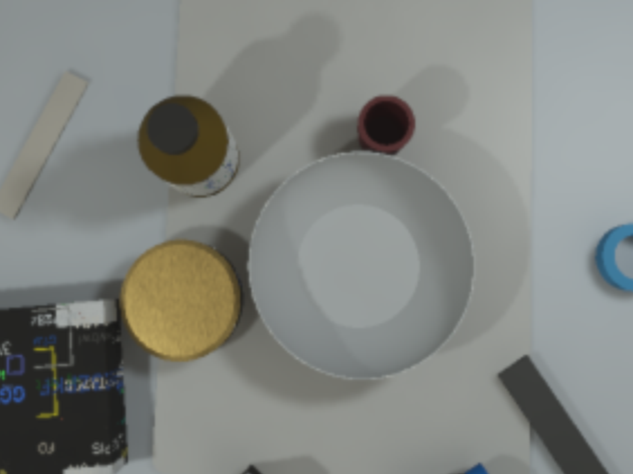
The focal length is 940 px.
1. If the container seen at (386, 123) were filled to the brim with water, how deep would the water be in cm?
roughly 5.2 centimetres
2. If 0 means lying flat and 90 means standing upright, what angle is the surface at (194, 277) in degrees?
roughly 0°
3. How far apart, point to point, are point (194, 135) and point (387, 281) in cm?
roughly 20.5 centimetres
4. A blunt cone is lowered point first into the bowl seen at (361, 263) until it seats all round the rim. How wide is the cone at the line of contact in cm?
roughly 15.1 centimetres
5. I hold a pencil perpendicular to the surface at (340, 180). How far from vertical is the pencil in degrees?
roughly 53°
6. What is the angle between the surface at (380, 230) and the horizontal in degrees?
roughly 0°
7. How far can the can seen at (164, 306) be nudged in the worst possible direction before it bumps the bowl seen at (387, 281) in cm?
roughly 1.5 centimetres
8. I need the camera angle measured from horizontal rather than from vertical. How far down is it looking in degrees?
roughly 87°
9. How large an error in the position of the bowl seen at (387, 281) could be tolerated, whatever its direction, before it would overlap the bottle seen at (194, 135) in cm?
roughly 3.6 centimetres
